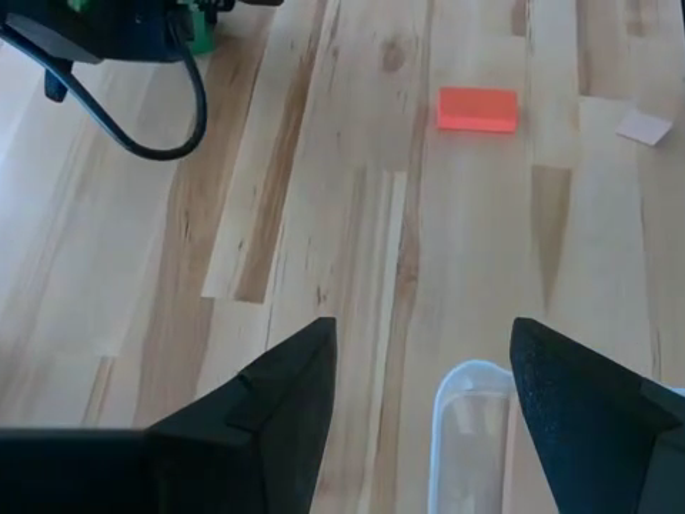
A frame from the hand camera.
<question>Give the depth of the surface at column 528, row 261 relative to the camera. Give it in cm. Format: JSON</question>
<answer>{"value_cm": 31.8}</answer>
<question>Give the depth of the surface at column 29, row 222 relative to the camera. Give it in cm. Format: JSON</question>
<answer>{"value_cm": 36.2}</answer>
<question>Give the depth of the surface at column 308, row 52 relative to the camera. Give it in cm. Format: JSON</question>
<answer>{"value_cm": 39.8}</answer>
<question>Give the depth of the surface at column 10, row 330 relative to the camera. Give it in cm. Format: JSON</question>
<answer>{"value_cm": 33.4}</answer>
